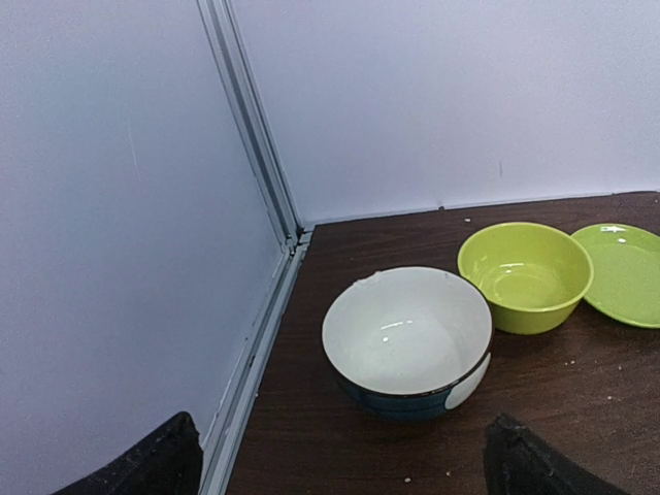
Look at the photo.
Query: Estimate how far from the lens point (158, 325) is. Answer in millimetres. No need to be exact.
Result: 244 millimetres.
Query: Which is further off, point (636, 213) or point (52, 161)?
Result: Point (636, 213).
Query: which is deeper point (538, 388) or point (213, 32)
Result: Point (213, 32).
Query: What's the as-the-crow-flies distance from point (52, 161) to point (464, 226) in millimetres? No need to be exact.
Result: 415 millimetres.
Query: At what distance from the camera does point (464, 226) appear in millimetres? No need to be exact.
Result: 405 millimetres.
